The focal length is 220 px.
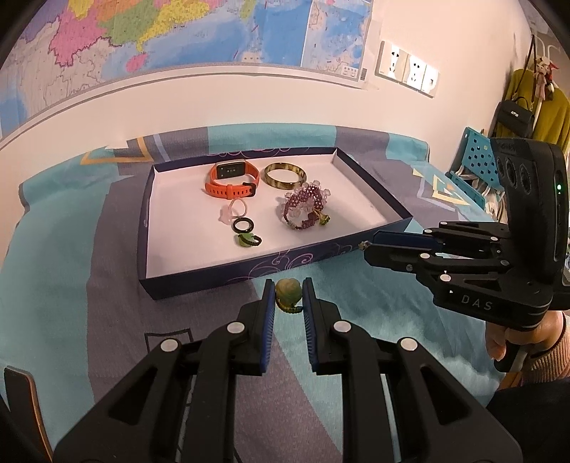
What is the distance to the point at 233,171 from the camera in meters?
0.287

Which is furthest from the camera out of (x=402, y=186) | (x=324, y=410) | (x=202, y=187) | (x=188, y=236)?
(x=402, y=186)

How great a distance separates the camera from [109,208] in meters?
0.216

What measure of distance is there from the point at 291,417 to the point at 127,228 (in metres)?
0.245

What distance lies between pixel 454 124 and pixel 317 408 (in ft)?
2.935

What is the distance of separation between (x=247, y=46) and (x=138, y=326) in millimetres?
393

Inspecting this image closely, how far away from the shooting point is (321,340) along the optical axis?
74 mm

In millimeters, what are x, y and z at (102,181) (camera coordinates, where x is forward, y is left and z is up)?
(268, 314, 82)

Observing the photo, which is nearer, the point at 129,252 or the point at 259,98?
the point at 129,252

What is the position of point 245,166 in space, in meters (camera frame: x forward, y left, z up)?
(0.289, 0.057, 0.087)

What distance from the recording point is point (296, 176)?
1.039 feet

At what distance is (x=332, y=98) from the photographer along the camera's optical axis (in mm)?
374

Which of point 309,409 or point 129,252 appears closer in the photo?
point 309,409

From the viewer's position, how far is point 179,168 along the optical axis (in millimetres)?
268

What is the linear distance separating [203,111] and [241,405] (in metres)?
0.388

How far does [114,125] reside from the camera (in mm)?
245

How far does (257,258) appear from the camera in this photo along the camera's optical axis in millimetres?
168

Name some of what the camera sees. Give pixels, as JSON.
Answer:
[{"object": "pale pink ring", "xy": [234, 210]}, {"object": "green-and-black ring", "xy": [247, 241]}]
